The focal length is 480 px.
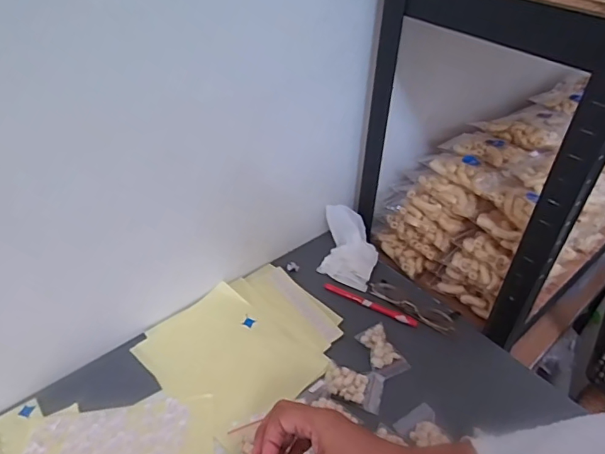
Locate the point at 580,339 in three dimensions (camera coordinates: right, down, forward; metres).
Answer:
(0.863, 0.348, 1.479)

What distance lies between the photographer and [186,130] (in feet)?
2.499

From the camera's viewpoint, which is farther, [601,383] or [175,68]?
[601,383]

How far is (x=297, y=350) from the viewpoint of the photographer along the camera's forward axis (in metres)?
0.636

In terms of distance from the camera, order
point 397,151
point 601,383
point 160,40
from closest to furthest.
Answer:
point 160,40, point 397,151, point 601,383

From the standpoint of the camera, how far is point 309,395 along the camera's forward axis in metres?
0.579

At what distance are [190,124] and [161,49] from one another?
0.380 ft

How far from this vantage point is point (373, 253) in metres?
0.755

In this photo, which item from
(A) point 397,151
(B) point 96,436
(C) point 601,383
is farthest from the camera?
(C) point 601,383

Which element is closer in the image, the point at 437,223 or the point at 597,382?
the point at 437,223

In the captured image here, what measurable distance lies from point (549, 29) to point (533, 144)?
0.329 meters

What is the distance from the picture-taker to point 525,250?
0.590m

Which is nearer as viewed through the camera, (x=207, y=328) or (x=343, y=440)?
(x=343, y=440)

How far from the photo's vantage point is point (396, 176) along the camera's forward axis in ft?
2.920

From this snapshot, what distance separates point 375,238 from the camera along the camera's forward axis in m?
0.817

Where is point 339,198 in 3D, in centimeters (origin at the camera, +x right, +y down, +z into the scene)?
(6.0, -4.7, 78.3)

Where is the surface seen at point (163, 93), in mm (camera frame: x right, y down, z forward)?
(-218, -209, 746)

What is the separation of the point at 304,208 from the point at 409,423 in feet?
1.206

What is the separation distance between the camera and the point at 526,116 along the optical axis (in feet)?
2.854

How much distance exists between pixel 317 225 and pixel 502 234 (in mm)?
285

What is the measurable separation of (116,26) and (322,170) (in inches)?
14.91

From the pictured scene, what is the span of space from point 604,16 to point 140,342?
0.634 meters

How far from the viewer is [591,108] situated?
46.5 cm
